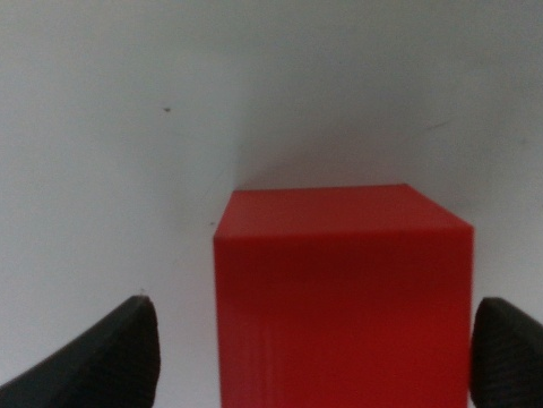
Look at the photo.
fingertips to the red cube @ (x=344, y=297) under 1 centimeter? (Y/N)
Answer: N
